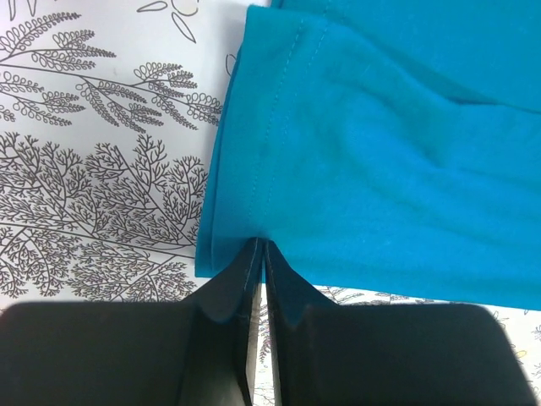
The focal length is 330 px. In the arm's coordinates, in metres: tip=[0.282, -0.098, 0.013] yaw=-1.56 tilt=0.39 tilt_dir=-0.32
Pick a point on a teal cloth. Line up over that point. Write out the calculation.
Teal cloth: pixel (385, 165)
Where the gripper would land: (260, 246)
Offset right in the picture ≈ 0.051 m
Offset up in the picture ≈ 0.037 m
Picture right, in the arm's axes = (cos(yaw), sin(yaw)) = (cos(-1.56), sin(-1.56)) = (0.011, -1.000)
Picture up, in the arm's axes = (-sin(yaw), cos(yaw)) = (1.000, 0.011)
Move = offset right · picture right + offset up · picture up = 0.051 · (0.011, -1.000) + 0.037 · (1.000, 0.011) = (0.038, -0.051) m
New position = tip + move = (0.282, -0.098) + (0.038, -0.051) = (0.320, -0.149) m
Length of the move = √(0.038² + (-0.051)²) = 0.064 m
Lined up to begin with (within 0.02 m)? 0.064 ≥ 0.02, so no
